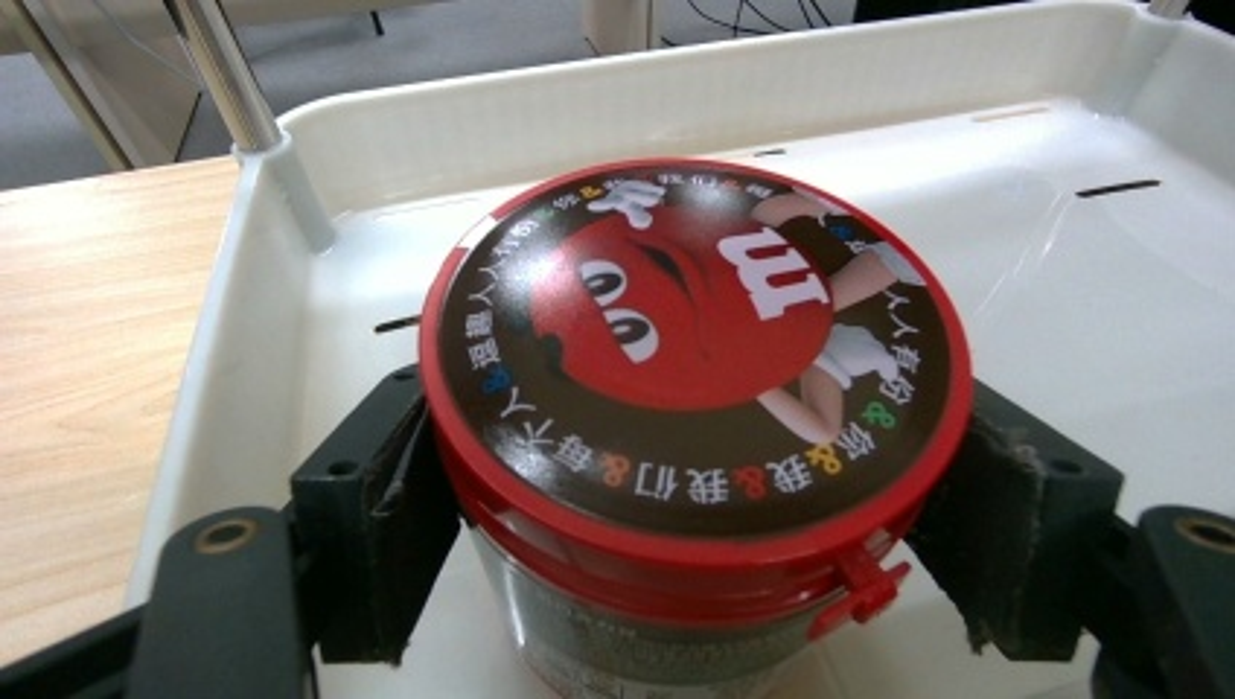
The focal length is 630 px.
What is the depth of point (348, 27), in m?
1.972
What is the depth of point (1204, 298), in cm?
18.6
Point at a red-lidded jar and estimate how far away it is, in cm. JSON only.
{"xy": [697, 356], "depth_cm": 6.9}
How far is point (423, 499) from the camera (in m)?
0.077
